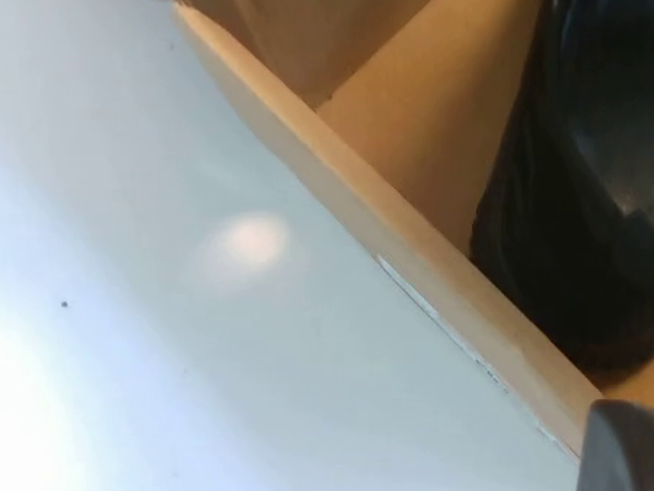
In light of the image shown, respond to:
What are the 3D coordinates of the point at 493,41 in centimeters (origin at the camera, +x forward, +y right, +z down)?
(38.3, 7.0, -8.6)

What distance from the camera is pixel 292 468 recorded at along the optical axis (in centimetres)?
36.1

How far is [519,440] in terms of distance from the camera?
0.346 m

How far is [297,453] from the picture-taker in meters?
0.362

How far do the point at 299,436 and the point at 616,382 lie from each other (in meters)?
0.128

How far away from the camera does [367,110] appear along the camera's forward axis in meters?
0.383

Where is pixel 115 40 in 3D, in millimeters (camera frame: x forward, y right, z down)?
(430, -101, -98)

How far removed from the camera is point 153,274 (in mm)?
395

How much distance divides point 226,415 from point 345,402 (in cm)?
5.2

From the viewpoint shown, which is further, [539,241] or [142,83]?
[142,83]

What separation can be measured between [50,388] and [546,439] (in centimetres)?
21.5

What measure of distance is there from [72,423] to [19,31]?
19.6 centimetres

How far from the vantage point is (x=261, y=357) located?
14.78 inches

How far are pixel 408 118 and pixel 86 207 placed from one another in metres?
0.153

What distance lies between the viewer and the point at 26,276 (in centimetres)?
40.7

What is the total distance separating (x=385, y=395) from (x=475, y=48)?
15.2 centimetres

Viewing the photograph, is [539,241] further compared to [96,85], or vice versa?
[96,85]

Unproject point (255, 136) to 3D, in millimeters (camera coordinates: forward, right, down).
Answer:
(402, -32, -49)

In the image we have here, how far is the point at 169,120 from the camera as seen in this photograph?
1.356ft

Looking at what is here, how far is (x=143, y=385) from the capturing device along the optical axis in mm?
383
